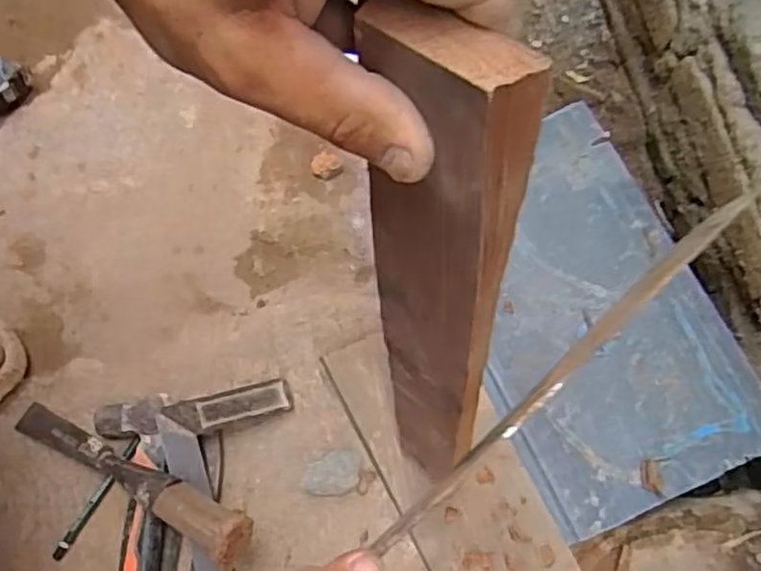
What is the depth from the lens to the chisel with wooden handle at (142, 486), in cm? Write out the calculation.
Edge pixels: (29, 406), (245, 549)
Actual size across the line of sight ~ 20.0 cm
Apparent size = sqrt((245 - 29)**2 + (549 - 406)**2) = 259 px
Focal length ~ 690 px
Distance from the camera = focal length * actual size / apparent size = 690 * 20.0 / 259 = 53.3 cm
